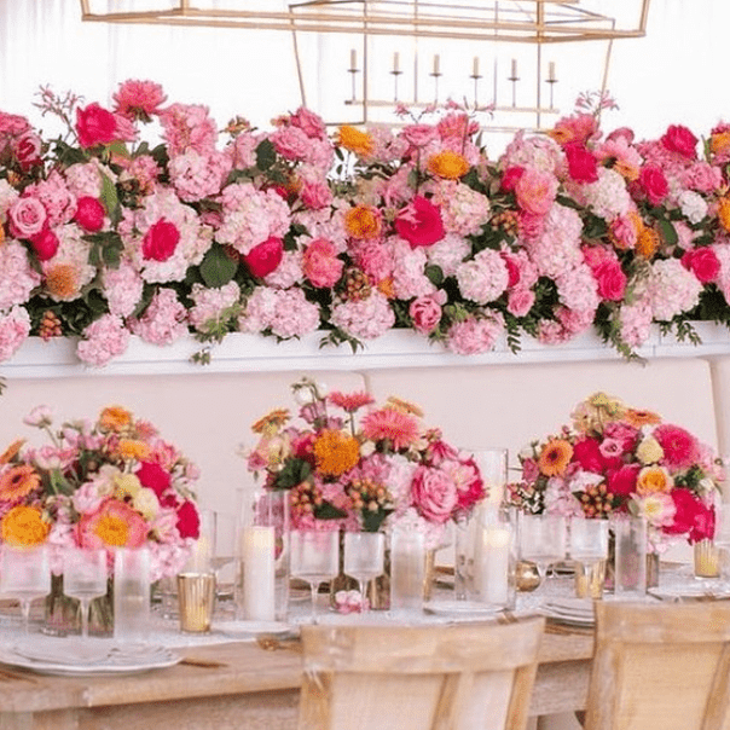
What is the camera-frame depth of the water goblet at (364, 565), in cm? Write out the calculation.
Edges: (368, 531), (367, 607)
Real size parallel to the image plane ≈ 12.7 cm
Apparent size = sqrt((368 - 367)^2 + (607 - 531)^2) = 76 px
Focal length ≈ 2310 px
Distance = focal length * real size / apparent size = 2310 * 12.7 / 76 = 386.0 cm
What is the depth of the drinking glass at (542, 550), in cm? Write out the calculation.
Edges: (542, 515), (542, 587)
Real size parallel to the image plane ≈ 13.0 cm
Apparent size = 587 - 515 = 72 px
Distance = focal length * real size / apparent size = 2310 * 13.0 / 72 = 417.1 cm
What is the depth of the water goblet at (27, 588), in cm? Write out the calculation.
Edges: (27, 547), (27, 632)
Real size parallel to the image plane ≈ 13.2 cm
Apparent size = 632 - 547 = 85 px
Distance = focal length * real size / apparent size = 2310 * 13.2 / 85 = 358.7 cm
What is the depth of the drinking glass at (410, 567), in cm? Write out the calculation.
Edges: (404, 520), (404, 611)
Real size parallel to the image plane ≈ 15.4 cm
Apparent size = 611 - 520 = 91 px
Distance = focal length * real size / apparent size = 2310 * 15.4 / 91 = 390.9 cm
